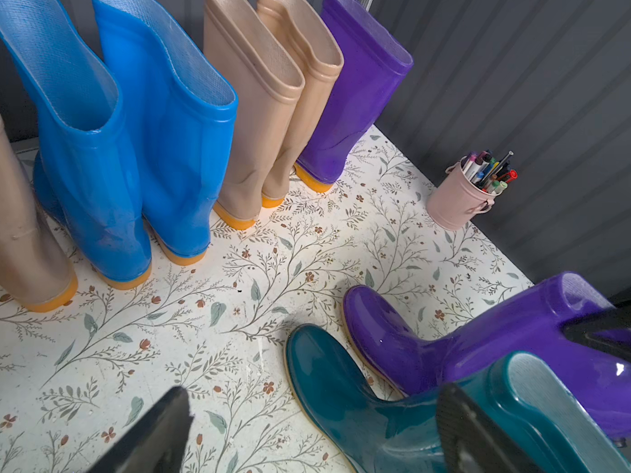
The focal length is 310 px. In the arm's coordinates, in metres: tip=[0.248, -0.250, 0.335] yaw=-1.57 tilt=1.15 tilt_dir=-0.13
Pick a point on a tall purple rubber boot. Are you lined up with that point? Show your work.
Tall purple rubber boot: at (379, 62)
Where the gripper would land if it went straight down: (226, 455)
Gap right in the image: about 0.107 m
Gap up in the image: about 0.374 m
Image right, in the arm's axes = (cos(yaw), sin(yaw)) = (cos(-1.57), sin(-1.57)) = (0.001, -1.000)
Image up, in the arm's axes = (-sin(yaw), cos(yaw)) = (1.000, 0.001)
Move = gap right * image right + gap up * image up = 0.107 * (0.001, -1.000) + 0.374 * (1.000, 0.001) = (0.374, -0.107) m
New position = tip + move = (0.248, -0.250) + (0.374, -0.107) = (0.622, -0.357) m
Distance to move = sqrt(0.374^2 + (-0.107)^2) = 0.389 m
Lined up (within 0.02 m)? 0.389 >= 0.02, so no
